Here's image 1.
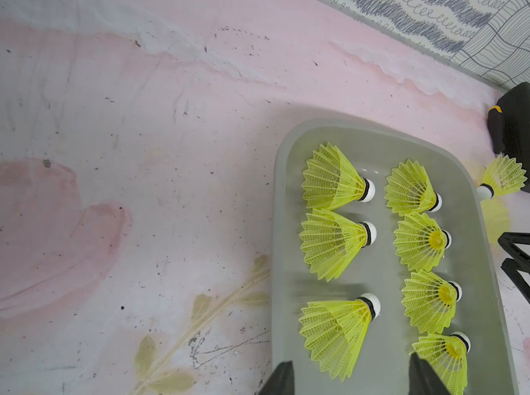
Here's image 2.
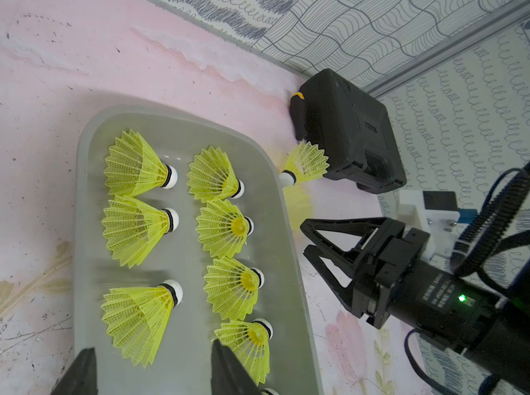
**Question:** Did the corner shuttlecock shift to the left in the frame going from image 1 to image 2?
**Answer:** yes

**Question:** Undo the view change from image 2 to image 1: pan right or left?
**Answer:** right

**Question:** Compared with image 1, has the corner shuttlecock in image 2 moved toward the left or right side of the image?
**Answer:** left

